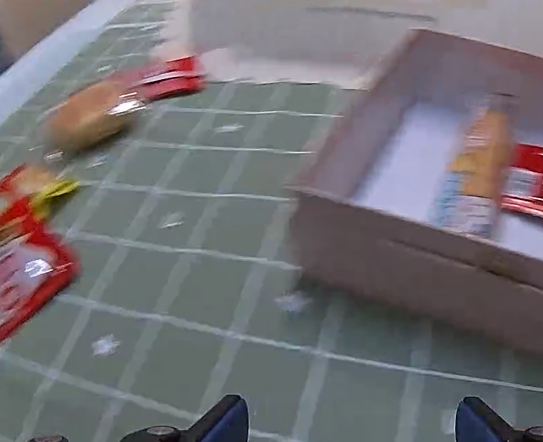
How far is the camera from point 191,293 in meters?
0.292

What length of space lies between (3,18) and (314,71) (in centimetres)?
80.4

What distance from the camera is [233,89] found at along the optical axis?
0.446 metres

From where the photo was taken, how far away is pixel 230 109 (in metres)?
0.424

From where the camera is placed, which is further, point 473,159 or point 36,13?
point 36,13

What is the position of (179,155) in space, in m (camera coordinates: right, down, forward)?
(-0.071, -0.051, 0.389)

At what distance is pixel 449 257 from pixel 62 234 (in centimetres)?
26.2

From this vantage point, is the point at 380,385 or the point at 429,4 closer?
the point at 380,385

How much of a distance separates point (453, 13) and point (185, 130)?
243 mm

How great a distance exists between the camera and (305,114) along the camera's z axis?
1.320ft

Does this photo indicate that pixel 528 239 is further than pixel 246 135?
No

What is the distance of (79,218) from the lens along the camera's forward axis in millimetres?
355

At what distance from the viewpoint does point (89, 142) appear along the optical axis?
40.7 cm

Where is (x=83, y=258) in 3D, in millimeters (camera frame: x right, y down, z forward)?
(-127, 22, 327)

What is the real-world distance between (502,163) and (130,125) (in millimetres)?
302

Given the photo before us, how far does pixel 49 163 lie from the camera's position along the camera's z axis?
1.356 feet

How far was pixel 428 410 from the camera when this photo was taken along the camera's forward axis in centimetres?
22.3
